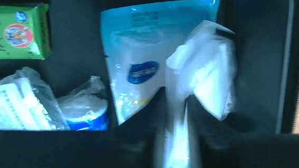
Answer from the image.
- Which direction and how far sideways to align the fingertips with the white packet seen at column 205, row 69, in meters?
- It's 0.019m to the right.
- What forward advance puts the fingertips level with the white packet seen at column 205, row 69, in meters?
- Roughly 0.013m ahead of the tips.
